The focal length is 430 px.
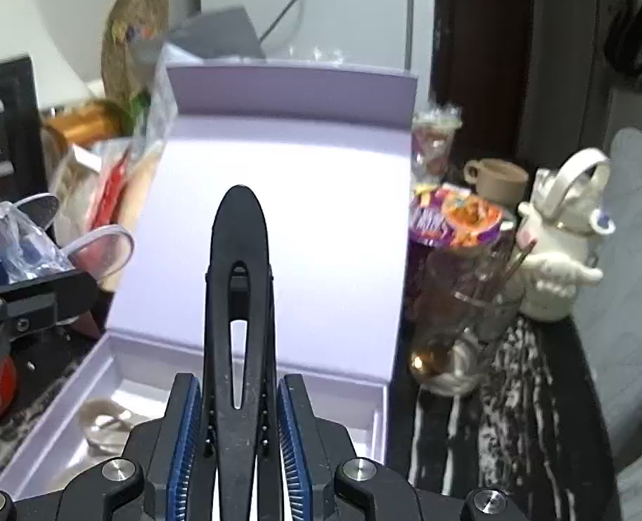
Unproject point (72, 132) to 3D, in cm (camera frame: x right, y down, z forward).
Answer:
(-30.7, -16.7, 46.4)

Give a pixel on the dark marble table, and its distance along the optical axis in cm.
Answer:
(515, 425), 33.6 cm

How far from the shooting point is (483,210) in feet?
1.437

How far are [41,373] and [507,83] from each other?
3818 mm

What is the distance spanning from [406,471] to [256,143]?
0.977 ft

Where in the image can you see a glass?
(458, 326)

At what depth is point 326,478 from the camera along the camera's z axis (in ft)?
0.258

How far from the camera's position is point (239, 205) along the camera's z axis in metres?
0.130

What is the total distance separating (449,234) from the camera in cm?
39.3

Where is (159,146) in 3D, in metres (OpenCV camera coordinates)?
(-0.164, -0.120, 0.414)

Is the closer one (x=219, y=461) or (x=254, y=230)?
(x=219, y=461)

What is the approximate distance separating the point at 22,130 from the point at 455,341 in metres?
0.391

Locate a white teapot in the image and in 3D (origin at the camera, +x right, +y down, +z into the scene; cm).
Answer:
(563, 242), at (25.4, -2.0, 40.0)

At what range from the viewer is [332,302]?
31.4 centimetres

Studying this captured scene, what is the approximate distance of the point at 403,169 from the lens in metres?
0.356

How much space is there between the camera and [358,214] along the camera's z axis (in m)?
0.340

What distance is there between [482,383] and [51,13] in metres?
0.752

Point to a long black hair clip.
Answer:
(238, 354)

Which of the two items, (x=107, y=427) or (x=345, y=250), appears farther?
(x=345, y=250)

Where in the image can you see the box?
(375, 411)

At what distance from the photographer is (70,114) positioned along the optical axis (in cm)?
49.2

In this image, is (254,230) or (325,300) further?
(325,300)
